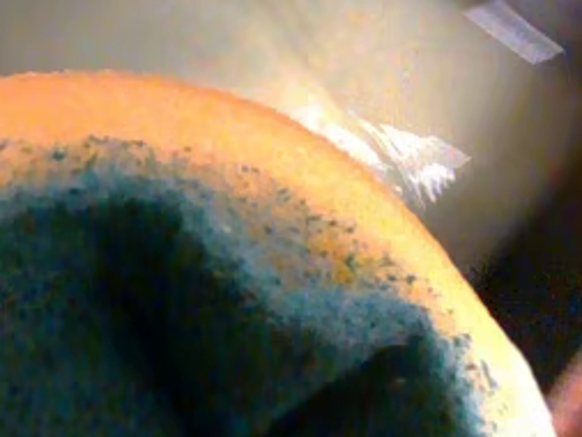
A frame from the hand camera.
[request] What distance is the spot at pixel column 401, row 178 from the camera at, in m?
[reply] 0.201 m
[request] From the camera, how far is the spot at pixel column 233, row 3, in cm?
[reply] 17.4 cm
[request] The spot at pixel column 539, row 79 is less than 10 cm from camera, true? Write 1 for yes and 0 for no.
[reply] 0
